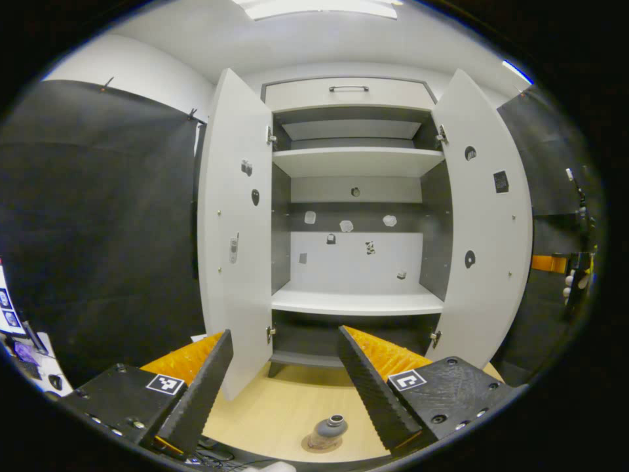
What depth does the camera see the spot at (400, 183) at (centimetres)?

~69.3 cm.

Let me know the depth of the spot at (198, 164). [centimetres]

~97.2 cm.

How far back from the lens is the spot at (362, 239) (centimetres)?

~72.0 cm.

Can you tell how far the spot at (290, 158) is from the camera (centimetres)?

~53.2 cm.

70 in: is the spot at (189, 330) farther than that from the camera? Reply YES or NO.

NO.

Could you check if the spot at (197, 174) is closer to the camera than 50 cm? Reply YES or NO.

NO.

